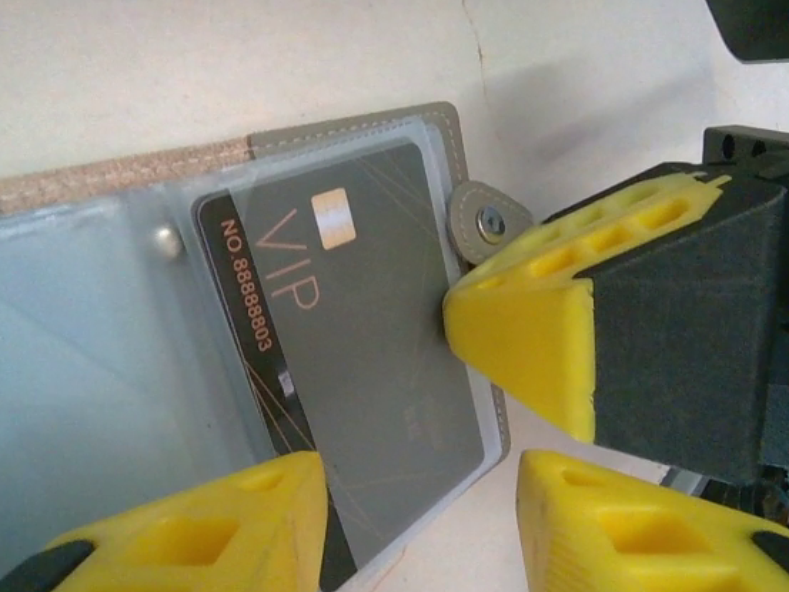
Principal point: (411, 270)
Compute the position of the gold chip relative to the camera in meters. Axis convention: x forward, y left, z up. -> (0.121, 0.017, 0.011)
